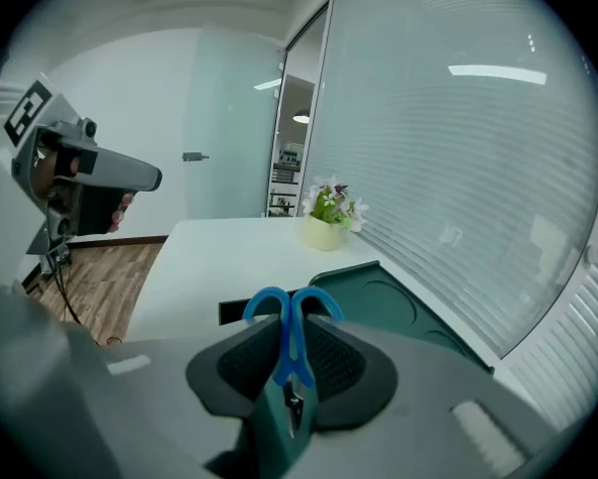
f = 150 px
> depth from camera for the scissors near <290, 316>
I'd estimate 0.102 m.
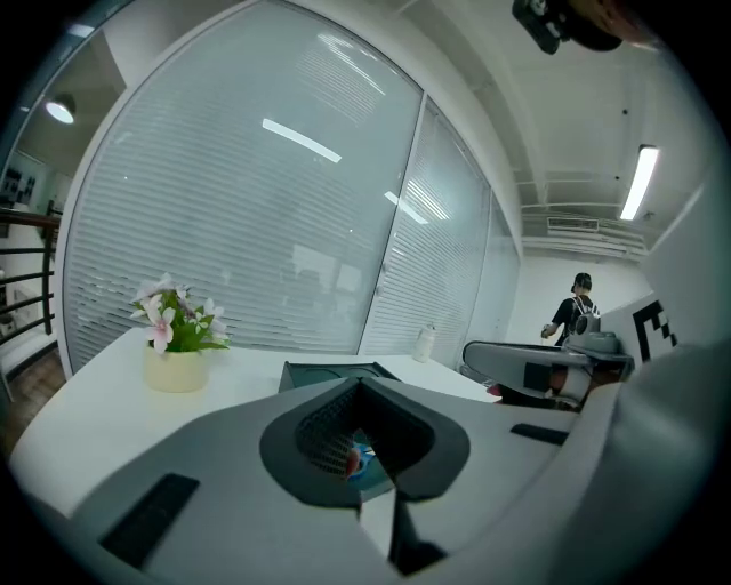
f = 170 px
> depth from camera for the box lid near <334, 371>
I'd estimate 0.367 m.
